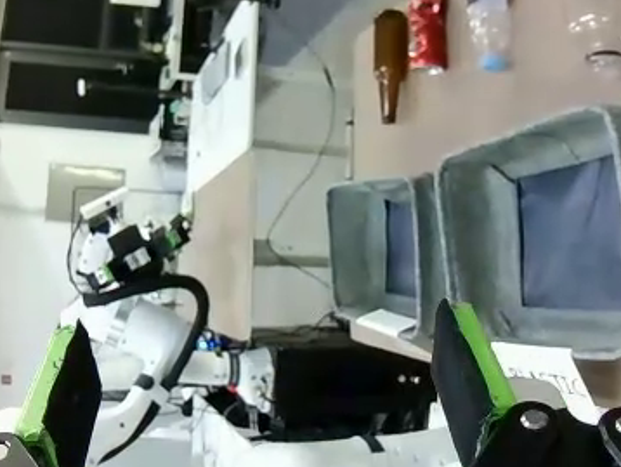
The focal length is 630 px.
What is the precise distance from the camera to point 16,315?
15.750ft

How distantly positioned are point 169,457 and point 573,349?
5131 millimetres

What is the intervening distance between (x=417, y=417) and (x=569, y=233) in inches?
65.01

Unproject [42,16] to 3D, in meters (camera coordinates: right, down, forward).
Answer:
(-2.396, -1.942, 5.085)

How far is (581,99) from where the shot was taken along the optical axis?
65.4 centimetres

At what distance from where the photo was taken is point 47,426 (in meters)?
0.119

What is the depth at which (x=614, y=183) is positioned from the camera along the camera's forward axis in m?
0.602

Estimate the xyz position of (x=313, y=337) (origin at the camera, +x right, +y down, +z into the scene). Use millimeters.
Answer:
(13, 367, 2209)

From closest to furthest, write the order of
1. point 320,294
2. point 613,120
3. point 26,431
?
point 26,431, point 613,120, point 320,294

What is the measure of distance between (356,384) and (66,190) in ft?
12.623

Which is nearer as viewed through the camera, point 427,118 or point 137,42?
point 427,118

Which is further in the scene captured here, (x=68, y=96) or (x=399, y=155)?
(x=68, y=96)

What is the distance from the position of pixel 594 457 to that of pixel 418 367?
212.2 cm

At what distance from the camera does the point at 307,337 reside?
2.205 m

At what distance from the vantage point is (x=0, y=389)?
15.349 ft

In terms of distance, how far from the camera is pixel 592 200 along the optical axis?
0.631 metres

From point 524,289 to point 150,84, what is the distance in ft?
17.063

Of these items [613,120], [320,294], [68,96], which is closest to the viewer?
[613,120]

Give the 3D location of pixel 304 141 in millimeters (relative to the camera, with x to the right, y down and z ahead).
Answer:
(-27, -455, 3115)

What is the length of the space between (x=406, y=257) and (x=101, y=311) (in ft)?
1.639

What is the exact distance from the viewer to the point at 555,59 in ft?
2.274

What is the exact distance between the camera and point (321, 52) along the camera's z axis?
12.027ft

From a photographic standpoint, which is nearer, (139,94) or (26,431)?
(26,431)
